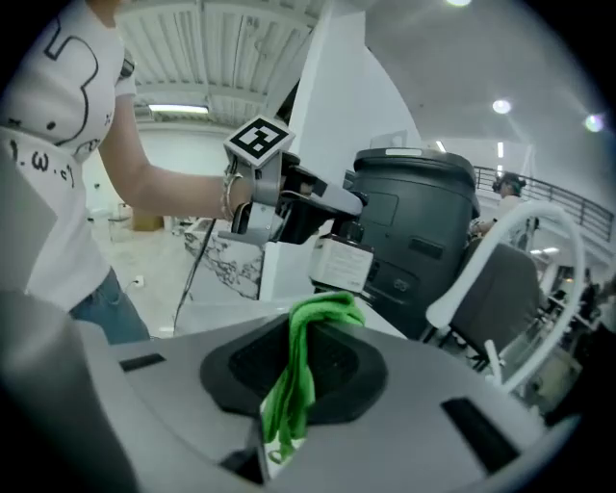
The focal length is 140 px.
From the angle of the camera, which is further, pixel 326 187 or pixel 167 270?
pixel 167 270

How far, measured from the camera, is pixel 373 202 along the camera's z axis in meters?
0.537

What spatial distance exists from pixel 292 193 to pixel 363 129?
2024 millimetres

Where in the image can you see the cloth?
[298, 385]

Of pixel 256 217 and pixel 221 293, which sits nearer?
pixel 256 217

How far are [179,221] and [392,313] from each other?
365.1cm

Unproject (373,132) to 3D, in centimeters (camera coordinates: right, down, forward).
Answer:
(95.4, -148.3, 149.8)

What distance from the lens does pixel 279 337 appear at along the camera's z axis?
8.6 centimetres

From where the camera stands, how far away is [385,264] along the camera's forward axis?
505mm

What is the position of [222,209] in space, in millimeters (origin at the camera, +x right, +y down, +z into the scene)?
(-106, -49, 180)

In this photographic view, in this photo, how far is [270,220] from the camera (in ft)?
0.531

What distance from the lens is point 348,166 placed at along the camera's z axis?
582mm

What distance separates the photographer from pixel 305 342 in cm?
9.4

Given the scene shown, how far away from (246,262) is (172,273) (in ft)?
4.782

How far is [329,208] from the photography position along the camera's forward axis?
0.168 metres

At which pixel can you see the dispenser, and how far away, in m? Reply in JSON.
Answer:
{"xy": [342, 262], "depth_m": 0.158}

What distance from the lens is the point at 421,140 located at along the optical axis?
1894 millimetres

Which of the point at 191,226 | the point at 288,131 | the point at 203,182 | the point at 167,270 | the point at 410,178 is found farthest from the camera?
the point at 167,270

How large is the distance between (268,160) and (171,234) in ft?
11.712
